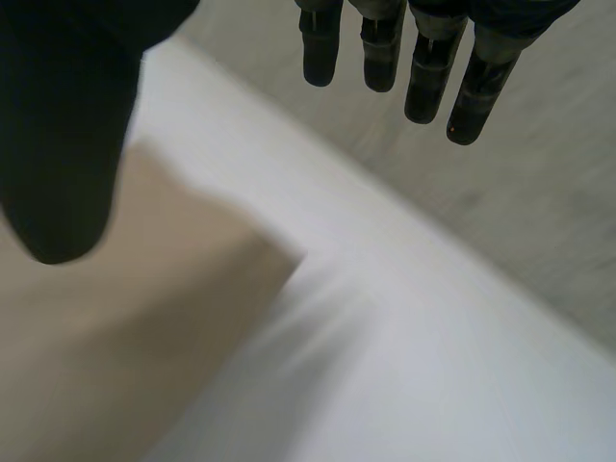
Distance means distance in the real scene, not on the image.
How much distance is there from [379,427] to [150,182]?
0.376 metres

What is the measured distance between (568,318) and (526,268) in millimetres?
96

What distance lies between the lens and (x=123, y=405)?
0.291 meters

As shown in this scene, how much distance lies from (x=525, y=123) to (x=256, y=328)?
1.589ft

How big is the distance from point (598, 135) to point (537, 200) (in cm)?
11.3

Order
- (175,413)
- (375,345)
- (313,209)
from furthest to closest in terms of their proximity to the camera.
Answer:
(313,209), (375,345), (175,413)

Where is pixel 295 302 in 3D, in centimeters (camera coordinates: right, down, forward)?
(-1.1, 8.4, 42.5)

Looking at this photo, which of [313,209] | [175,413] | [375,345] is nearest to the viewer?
[175,413]

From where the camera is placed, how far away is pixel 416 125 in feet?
2.083

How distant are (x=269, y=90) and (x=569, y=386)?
69.0 cm

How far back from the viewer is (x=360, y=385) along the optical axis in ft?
1.232

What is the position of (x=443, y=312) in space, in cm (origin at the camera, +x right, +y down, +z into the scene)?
(18.1, 11.0, 49.4)

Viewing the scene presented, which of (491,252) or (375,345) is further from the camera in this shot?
(491,252)

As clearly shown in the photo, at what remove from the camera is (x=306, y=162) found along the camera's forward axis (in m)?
0.650

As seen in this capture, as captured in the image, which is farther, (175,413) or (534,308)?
(534,308)

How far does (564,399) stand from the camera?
0.456m

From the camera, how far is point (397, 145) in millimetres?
657

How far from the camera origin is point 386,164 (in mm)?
675

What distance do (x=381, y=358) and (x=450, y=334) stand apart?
0.116 meters

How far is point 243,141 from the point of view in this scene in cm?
62.8

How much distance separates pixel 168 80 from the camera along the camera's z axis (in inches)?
26.56

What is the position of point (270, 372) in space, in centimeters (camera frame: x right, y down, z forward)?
(-3.1, 13.6, 35.4)

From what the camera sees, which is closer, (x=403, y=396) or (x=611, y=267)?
(x=403, y=396)
